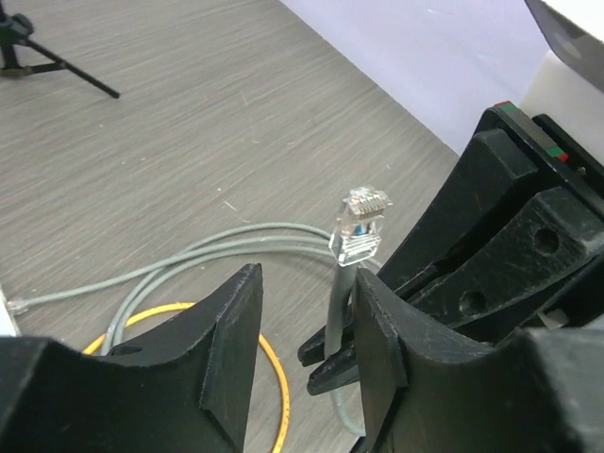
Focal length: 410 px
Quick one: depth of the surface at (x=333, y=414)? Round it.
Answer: 39 centimeters
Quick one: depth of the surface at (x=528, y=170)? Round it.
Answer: 12 centimeters
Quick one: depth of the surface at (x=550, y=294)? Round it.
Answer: 13 centimeters
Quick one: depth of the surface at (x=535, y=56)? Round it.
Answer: 56 centimeters
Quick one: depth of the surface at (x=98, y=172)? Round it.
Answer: 44 centimeters
